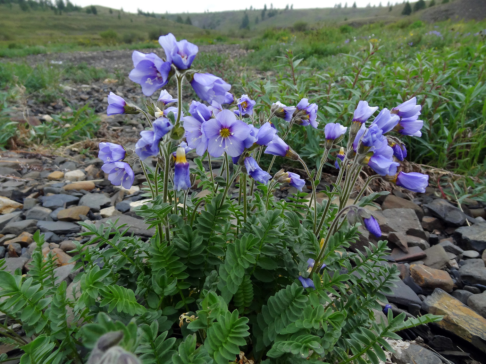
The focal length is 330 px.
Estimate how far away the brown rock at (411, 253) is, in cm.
30.6
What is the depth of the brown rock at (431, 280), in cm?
27.2
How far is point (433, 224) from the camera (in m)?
0.362
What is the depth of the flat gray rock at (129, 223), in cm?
31.2
